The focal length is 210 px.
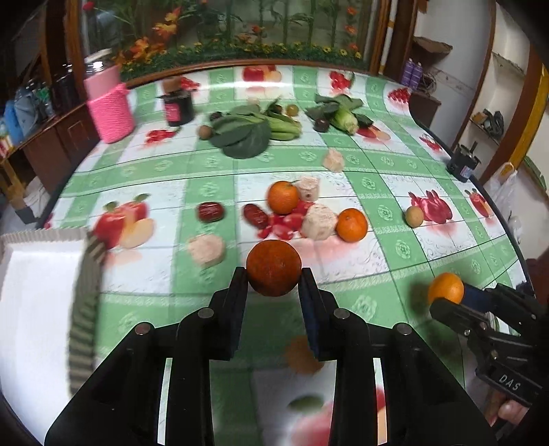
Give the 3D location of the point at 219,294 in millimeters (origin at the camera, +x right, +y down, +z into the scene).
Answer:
(-25, 33, 94)

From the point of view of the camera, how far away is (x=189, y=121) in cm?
33.2

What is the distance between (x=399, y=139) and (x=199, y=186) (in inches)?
15.24

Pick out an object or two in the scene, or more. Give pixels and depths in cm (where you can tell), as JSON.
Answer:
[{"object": "green checked tablecloth", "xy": [377, 274], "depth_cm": 17.2}, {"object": "pink basket", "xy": [112, 113], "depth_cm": 25.5}, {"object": "jar", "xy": [178, 106], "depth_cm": 29.6}, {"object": "dark reddish orange", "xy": [273, 264], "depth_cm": 10.8}, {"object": "small brown fruit", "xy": [414, 215], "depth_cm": 19.7}, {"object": "white tray", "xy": [34, 308]}]

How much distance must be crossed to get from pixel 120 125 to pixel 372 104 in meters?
0.575

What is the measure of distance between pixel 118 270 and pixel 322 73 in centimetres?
54.1

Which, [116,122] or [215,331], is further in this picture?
[116,122]

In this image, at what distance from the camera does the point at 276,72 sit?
0.395 meters

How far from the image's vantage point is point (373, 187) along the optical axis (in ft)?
0.800

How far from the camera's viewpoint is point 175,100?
28.7cm

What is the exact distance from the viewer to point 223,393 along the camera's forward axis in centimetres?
10.8

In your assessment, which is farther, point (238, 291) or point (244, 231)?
point (244, 231)

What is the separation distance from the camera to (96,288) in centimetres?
13.6

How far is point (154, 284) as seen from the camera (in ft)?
0.507

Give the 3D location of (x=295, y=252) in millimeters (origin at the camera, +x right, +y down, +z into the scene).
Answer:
(13, 15, 116)

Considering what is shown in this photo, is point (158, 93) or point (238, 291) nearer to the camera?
point (238, 291)

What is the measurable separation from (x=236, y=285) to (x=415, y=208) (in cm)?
21.0

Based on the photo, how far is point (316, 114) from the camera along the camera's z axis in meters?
0.330
